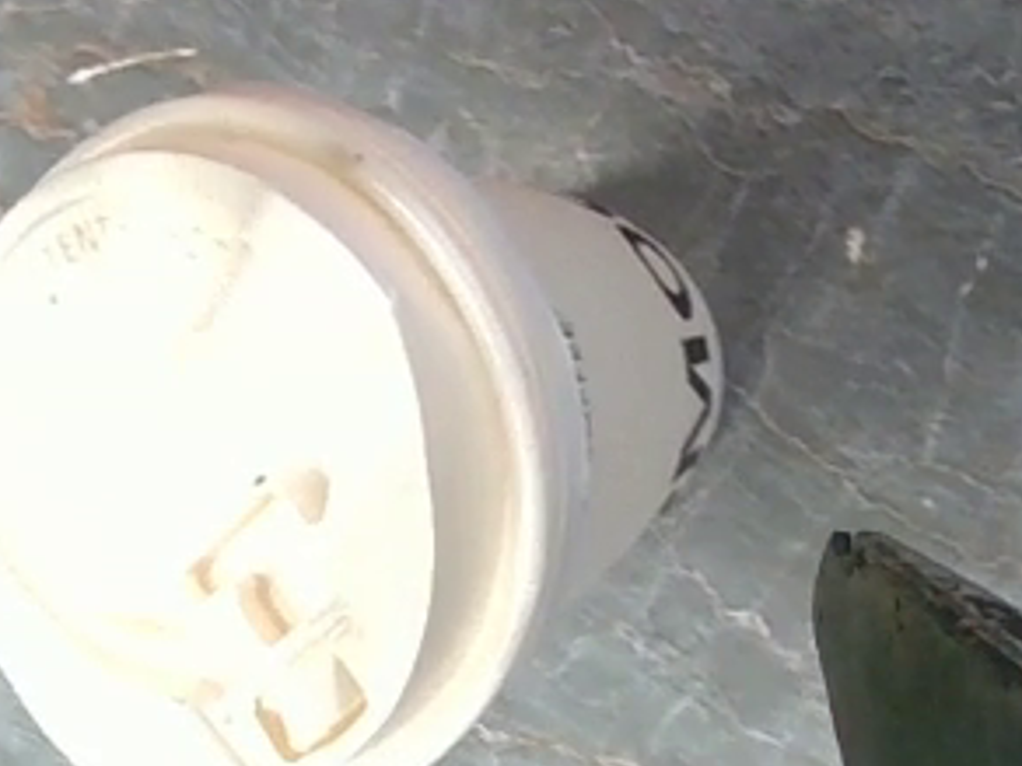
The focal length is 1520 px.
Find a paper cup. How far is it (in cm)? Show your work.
Position in the image: (320, 396)
Opposite edges: (22, 200), (527, 643)
Size in the image = √((527 − 22)² + (643 − 200)²) = 672 px
Actual size ≈ 8.0 cm
Distance from the camera = focal length × actual size ÷ size in the image = 1520 × 8.0 ÷ 672 = 18.1 cm
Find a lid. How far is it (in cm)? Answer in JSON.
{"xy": [176, 449], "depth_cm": 17.7}
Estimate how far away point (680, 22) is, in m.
0.263
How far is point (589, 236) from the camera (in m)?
0.229
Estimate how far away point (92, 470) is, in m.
0.184
